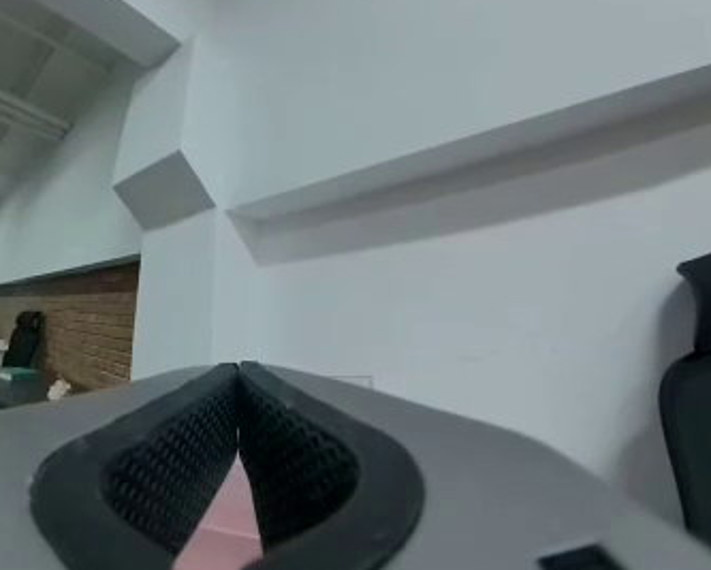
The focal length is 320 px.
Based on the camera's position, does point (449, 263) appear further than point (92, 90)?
No

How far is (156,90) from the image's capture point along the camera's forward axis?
84.6cm

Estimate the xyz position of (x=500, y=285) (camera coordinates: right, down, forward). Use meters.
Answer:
(0.323, 0.008, 0.753)

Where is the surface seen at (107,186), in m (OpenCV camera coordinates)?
(-1.281, -0.479, 1.300)

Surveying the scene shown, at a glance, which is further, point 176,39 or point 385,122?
point 176,39

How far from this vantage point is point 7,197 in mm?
2650

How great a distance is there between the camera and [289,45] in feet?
2.79

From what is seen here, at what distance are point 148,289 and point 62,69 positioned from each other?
7.645 ft

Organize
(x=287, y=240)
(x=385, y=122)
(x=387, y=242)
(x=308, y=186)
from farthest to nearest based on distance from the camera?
(x=287, y=240) → (x=387, y=242) → (x=308, y=186) → (x=385, y=122)

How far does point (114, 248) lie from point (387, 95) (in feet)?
4.26

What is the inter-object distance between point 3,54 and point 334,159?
3.14 meters

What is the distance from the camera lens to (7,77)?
1348mm

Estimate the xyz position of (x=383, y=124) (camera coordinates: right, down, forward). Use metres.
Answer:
(0.081, -0.363, 0.713)

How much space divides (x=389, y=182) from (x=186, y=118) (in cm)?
60.3

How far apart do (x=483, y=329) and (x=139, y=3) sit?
140.3cm

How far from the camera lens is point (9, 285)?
2.19 metres

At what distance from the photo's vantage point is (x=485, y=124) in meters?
0.63

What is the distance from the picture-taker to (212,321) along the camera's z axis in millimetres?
809

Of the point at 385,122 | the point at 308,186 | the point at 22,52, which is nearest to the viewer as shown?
the point at 385,122

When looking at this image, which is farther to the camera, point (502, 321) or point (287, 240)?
point (287, 240)

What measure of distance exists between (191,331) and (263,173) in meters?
0.49

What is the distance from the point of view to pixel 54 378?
4.495ft

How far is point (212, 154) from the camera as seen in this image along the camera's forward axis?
32.96 inches
